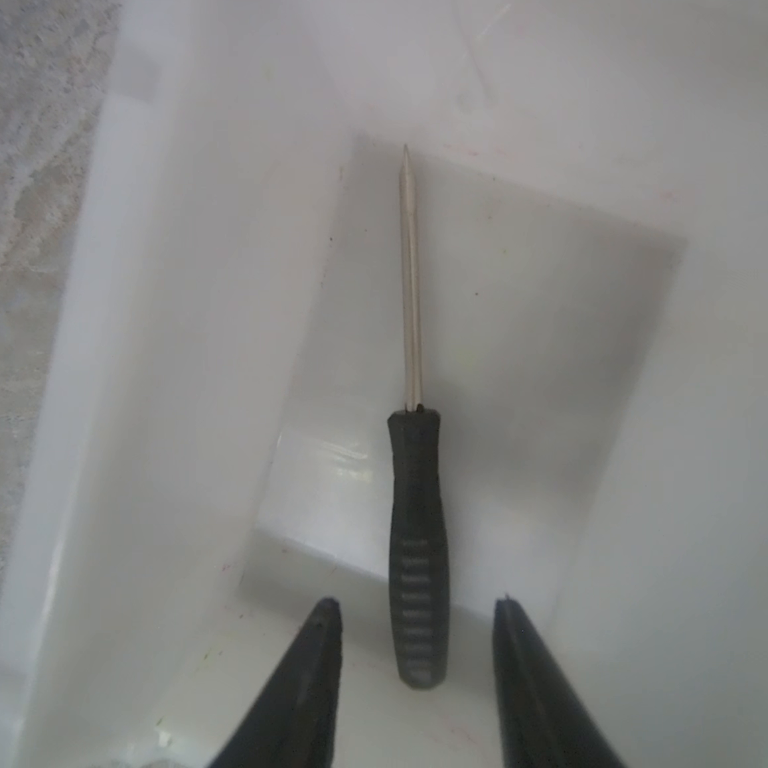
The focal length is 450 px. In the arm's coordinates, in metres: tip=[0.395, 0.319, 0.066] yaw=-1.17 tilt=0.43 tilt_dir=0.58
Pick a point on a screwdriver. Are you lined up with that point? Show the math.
Screwdriver: pixel (416, 523)
Spot straight below the gripper: (449, 540)
Error right in the picture ≈ -0.011 m
Error up in the picture ≈ 0.006 m
Picture right, in the arm's axes = (cos(yaw), sin(yaw)) = (cos(-1.17), sin(-1.17)) = (0.390, -0.921)
Picture up, in the arm's axes = (-sin(yaw), cos(yaw)) = (0.921, 0.390)
Move = error right × picture right + error up × picture up = -0.011 × (0.390, -0.921) + 0.006 × (0.921, 0.390) = (0.001, 0.012) m
Goal = tip + move = (0.395, 0.319) + (0.001, 0.012) = (0.396, 0.331) m
Distance to move = √(0.001² + 0.012²) = 0.012 m
Lined up (within 0.02 m)? 0.012 < 0.02, so yes
